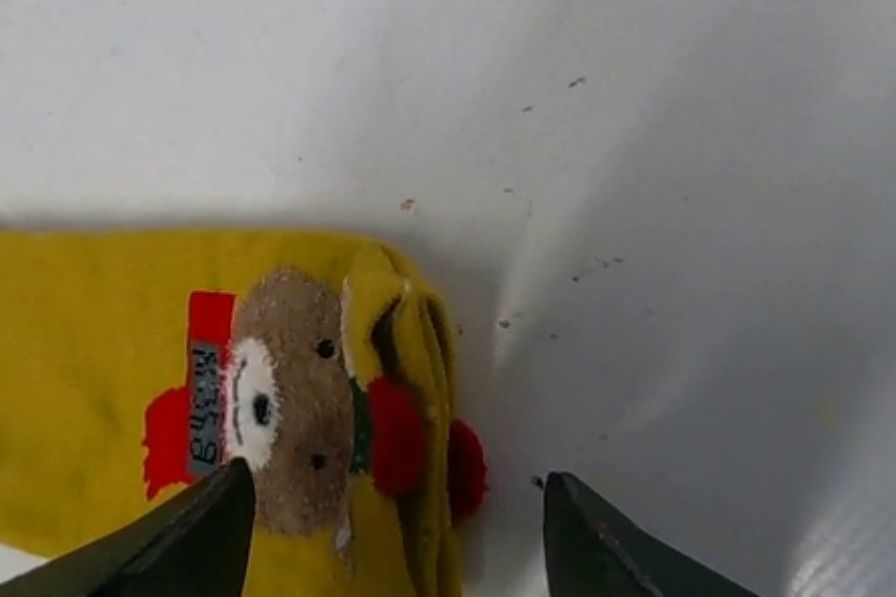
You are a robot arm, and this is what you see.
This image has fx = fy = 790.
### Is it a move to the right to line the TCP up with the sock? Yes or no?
no

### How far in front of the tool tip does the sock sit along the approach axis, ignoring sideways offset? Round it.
4 cm

